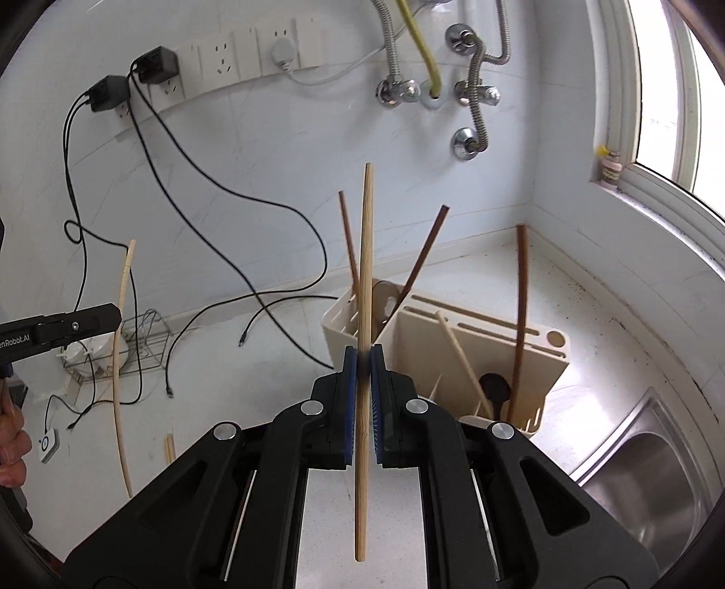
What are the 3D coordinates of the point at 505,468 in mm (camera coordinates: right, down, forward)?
(36, 45, 51)

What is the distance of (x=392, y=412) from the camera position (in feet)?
0.26

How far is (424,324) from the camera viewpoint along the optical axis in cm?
23.0

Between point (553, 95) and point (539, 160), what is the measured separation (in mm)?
165

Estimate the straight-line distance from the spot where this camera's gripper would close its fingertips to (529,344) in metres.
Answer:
0.15

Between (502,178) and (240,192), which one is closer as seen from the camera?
(240,192)

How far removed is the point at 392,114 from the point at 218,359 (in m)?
0.50

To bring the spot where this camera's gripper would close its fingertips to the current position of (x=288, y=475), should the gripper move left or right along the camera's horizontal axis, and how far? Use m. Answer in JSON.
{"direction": "left", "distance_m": 0.018}

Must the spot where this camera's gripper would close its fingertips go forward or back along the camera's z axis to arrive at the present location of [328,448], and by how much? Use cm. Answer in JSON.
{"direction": "back", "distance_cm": 6.2}

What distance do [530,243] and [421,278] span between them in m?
0.32

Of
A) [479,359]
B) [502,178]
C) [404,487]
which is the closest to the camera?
[479,359]

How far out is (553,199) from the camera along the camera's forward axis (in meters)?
0.50

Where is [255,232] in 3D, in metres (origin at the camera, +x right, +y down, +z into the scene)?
(-0.178, -0.090, 0.442)

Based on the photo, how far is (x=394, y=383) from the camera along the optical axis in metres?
0.10

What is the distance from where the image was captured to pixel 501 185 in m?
0.52

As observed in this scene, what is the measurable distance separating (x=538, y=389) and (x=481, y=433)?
0.606 ft

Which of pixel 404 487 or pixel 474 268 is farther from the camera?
pixel 474 268

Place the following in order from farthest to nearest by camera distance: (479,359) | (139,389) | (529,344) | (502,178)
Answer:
(502,178) → (139,389) → (479,359) → (529,344)

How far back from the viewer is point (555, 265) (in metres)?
0.53

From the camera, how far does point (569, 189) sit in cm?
44.2

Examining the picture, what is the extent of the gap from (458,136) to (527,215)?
0.31m

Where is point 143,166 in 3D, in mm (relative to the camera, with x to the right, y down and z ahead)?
(-342, -189, 309)

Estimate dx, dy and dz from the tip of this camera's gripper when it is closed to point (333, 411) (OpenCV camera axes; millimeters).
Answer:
(-9, 3, -49)

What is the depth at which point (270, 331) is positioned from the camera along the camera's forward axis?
473 millimetres

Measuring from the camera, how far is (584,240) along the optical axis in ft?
1.44

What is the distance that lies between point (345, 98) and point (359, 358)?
1.280 feet

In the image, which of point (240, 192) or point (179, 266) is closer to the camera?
point (240, 192)
